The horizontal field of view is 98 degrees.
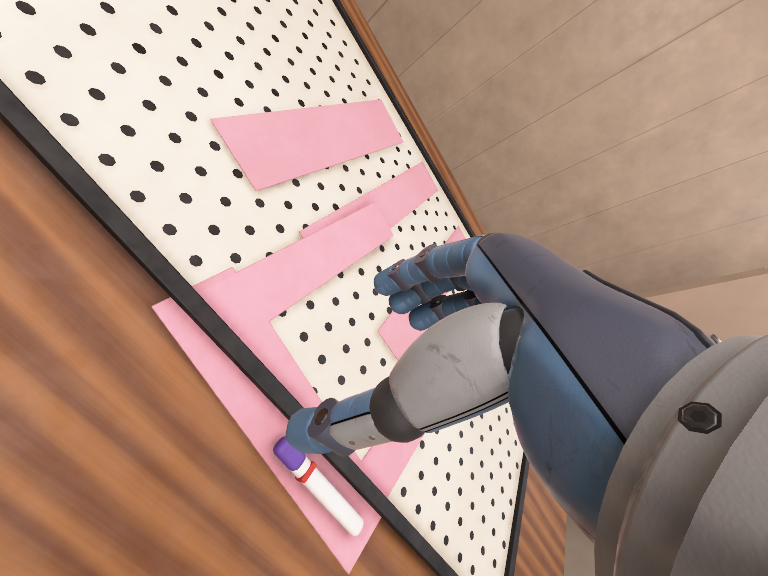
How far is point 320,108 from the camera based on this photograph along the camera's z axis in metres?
0.743

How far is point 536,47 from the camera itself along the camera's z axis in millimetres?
1814

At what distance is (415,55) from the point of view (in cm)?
208.6

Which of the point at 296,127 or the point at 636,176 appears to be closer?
the point at 296,127

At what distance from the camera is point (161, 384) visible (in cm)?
41.0

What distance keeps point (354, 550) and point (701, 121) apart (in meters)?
2.389

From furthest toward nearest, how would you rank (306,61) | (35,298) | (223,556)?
(306,61), (223,556), (35,298)

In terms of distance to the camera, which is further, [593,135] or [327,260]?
[593,135]

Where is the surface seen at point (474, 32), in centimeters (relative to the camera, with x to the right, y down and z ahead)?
(51.2, -144.5, 189.3)

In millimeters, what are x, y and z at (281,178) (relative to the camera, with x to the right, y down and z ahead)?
(-188, -200, 613)

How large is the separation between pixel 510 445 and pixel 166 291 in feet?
3.089

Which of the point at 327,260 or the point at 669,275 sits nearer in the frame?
the point at 327,260

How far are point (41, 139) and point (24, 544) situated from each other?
1.343 ft

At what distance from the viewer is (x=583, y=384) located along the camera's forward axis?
57 millimetres

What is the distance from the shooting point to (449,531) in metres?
0.690

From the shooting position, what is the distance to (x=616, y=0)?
159.1 cm

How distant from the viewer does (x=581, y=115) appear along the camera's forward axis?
6.223 feet

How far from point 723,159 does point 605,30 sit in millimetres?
909

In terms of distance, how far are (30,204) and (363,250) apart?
48.5cm

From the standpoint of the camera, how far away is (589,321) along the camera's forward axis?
6.4 centimetres

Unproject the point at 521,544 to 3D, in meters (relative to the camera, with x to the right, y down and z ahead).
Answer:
(0.359, 0.670, 0.875)

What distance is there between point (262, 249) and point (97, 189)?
215 millimetres

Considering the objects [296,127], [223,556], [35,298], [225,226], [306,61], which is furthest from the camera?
[306,61]
